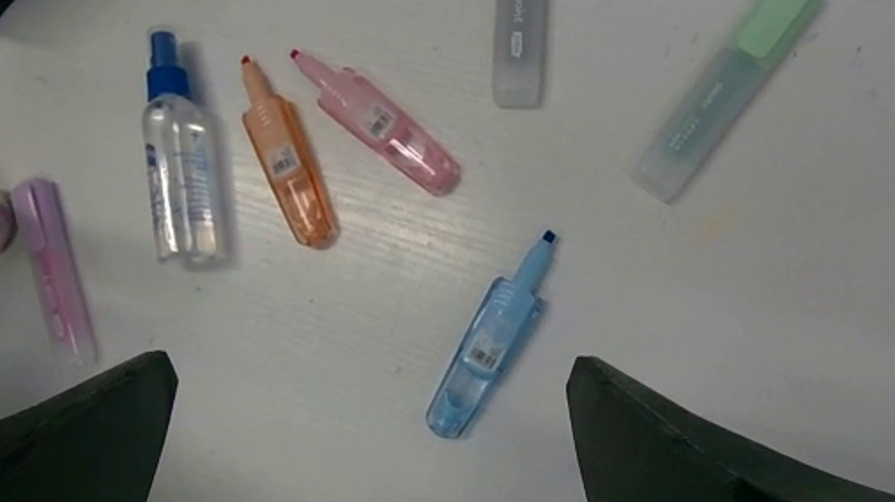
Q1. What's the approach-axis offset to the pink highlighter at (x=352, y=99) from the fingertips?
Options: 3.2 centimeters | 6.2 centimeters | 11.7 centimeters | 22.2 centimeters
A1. 22.2 centimeters

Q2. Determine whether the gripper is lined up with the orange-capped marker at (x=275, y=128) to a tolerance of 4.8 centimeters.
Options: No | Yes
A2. No

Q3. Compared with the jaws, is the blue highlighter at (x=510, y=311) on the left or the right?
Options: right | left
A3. right

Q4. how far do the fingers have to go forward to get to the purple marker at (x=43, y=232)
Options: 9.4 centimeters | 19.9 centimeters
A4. 19.9 centimeters

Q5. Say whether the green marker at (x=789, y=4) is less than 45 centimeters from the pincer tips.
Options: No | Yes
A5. Yes

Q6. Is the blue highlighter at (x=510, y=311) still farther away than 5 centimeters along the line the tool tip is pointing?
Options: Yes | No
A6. Yes

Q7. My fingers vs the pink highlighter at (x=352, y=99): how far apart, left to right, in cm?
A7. Left 1.7 centimeters.

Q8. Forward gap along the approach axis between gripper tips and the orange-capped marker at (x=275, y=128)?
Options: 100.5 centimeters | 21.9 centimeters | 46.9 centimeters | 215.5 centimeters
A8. 21.9 centimeters

